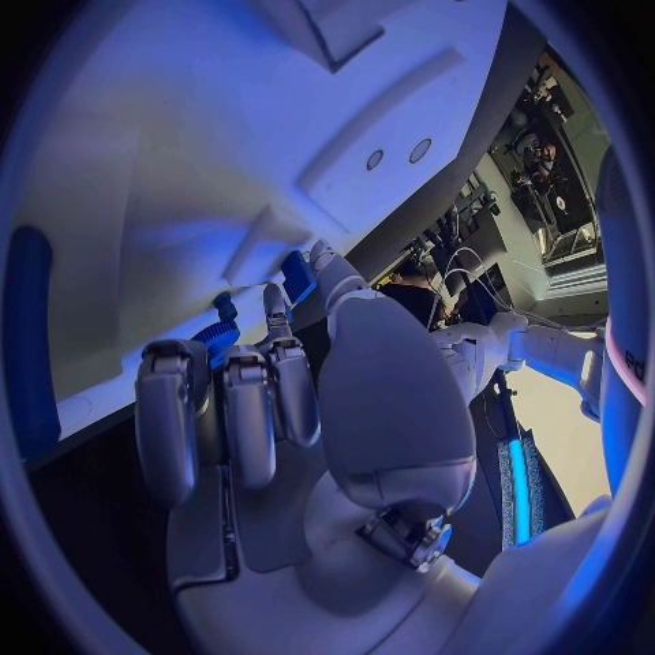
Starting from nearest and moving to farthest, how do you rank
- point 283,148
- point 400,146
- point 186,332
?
point 283,148, point 400,146, point 186,332

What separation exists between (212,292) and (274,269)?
4.7 cm

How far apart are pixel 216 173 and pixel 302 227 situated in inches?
2.62

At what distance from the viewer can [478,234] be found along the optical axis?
1009 millimetres

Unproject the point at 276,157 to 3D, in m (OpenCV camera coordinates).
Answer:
(-0.019, -0.058, 0.064)

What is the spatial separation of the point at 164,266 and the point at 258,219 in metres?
0.05

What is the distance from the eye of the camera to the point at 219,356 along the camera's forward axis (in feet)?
0.50

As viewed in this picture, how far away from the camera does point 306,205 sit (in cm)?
10.4

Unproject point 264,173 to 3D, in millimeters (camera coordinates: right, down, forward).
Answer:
(-25, -54, 68)

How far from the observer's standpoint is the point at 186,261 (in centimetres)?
7.5

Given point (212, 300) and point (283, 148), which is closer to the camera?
point (283, 148)

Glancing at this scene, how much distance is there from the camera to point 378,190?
5.00 inches

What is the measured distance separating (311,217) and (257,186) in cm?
5.2

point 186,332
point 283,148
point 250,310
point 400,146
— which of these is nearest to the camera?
point 283,148

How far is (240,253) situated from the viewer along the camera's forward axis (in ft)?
0.33

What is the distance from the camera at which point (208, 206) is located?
0.204ft

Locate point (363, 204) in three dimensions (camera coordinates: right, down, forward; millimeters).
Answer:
(33, -79, 133)

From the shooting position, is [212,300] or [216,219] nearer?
[216,219]

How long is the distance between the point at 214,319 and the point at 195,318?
0.03m

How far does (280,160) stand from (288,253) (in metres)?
0.06

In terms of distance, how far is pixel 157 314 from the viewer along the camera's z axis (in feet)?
0.28

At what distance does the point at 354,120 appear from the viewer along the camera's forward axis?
66 mm

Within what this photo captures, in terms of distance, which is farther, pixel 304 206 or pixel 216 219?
pixel 304 206
